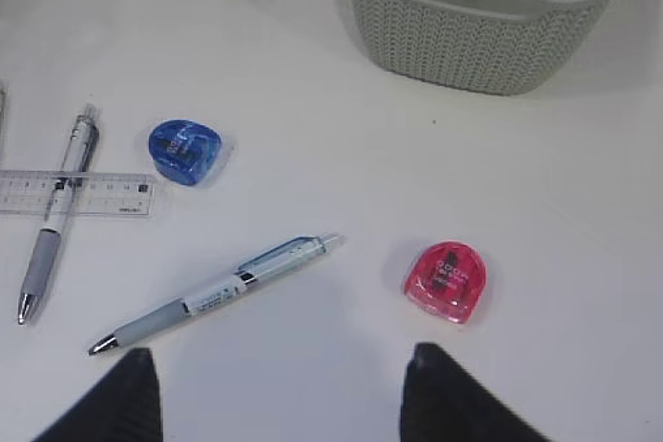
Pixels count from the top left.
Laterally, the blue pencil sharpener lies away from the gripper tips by 51 mm to the left.
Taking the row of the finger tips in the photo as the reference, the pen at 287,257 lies above it.
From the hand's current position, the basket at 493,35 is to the right.
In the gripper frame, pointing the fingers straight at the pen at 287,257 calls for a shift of 10 mm to the right and 87 mm down.
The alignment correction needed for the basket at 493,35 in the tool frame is 124 mm to the right and 24 mm up.
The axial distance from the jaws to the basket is 262 mm.
